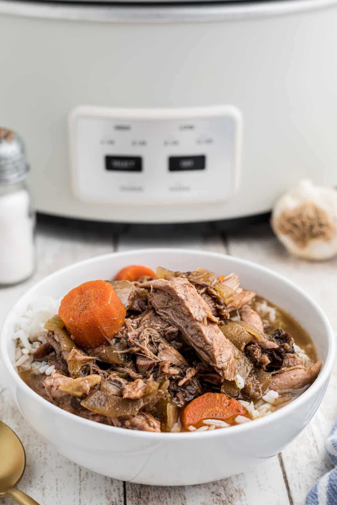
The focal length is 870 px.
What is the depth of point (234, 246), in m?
0.667
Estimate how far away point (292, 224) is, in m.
0.623
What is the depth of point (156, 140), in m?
0.586
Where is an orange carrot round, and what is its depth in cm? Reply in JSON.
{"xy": [92, 313], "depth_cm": 42.9}
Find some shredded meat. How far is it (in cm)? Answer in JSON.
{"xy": [192, 321], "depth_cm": 42.3}
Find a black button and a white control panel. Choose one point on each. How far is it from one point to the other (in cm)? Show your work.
Black button: at (187, 163), depth: about 59.7 cm
White control panel: at (156, 154), depth: about 59.1 cm
Offset in the image plane: about 2.2 cm
Depth offset = 59.7 - 59.1 = 0.6 cm
Straight-line distance = sqrt(offset in the image plane^2 + depth offset^2) = sqrt(2.2^2 + 0.6^2) = 2.3 cm
